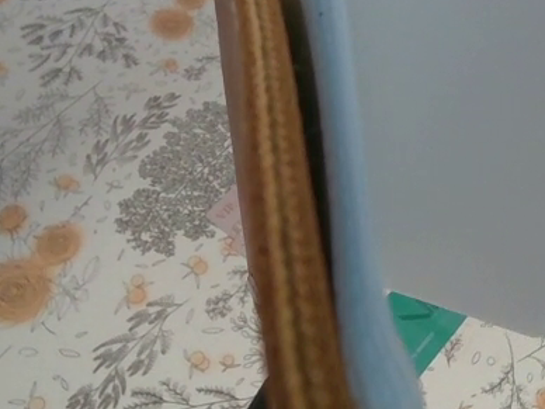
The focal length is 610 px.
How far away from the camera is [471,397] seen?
0.417 meters

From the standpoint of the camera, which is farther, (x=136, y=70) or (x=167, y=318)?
(x=136, y=70)

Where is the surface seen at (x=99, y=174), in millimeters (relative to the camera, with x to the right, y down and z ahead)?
(-130, -23, 469)

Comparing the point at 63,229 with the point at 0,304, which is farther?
the point at 63,229

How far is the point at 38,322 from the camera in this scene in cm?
40.6

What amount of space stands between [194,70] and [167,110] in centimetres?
5.1

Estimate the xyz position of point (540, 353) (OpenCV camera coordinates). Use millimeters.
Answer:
(199, 111, 440)

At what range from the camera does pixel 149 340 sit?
0.409m

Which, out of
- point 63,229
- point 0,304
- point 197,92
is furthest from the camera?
point 197,92

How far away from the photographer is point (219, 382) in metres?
0.401

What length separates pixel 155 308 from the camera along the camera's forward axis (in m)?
0.421

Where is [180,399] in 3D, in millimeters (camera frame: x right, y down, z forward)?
(-57, 123, 392)

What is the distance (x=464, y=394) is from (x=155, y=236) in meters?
0.245

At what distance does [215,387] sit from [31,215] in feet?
0.588

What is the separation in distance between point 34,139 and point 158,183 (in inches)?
3.99

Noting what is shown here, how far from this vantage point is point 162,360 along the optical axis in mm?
403

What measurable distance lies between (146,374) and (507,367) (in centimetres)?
25.3

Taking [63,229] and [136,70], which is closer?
[63,229]

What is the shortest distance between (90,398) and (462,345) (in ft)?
0.838

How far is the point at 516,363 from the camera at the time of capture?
0.435 metres

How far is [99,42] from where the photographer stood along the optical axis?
54.0 cm

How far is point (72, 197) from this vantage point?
457 millimetres

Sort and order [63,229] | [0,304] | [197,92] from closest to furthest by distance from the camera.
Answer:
[0,304]
[63,229]
[197,92]
